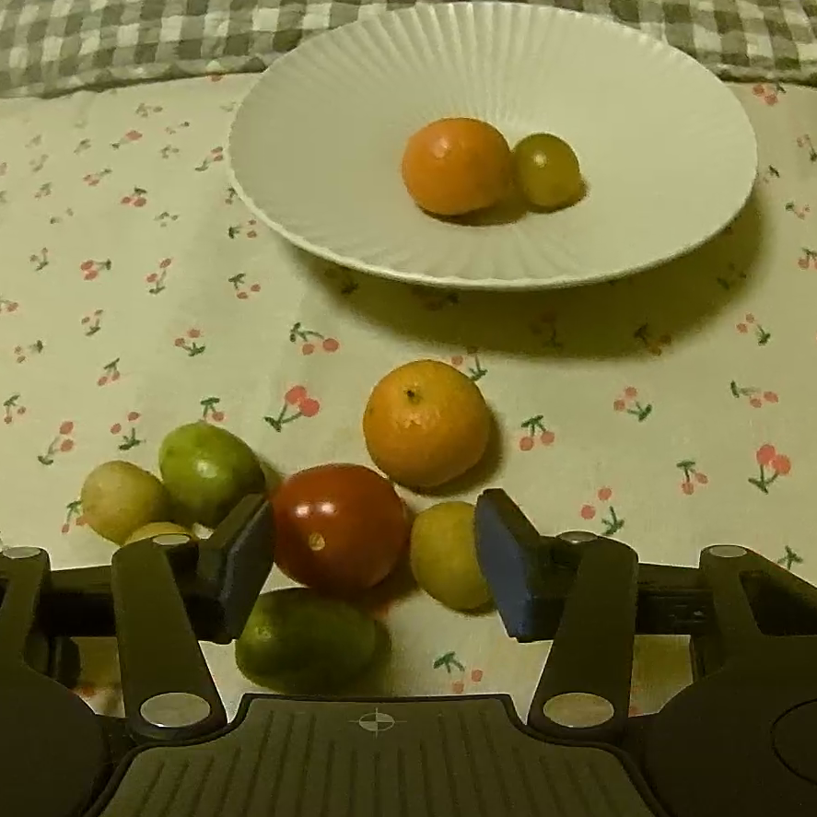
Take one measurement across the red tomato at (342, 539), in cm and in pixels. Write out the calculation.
Physical span ≈ 3.4 cm
Edge pixels: (337, 464), (346, 597)
Apparent span = √((346 - 337)² + (597 - 464)²) = 133 px
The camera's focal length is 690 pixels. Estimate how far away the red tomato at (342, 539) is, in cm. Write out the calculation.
Depth = focal length × physical span / apparent span = 690 × 3.4 / 133 = 17.6 cm
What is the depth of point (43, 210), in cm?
31.8
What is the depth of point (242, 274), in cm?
26.5
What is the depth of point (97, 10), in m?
0.381
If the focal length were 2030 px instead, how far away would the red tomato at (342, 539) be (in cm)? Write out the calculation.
Depth = focal length × physical span / apparent span = 2030 × 3.4 / 133 = 51.9 cm
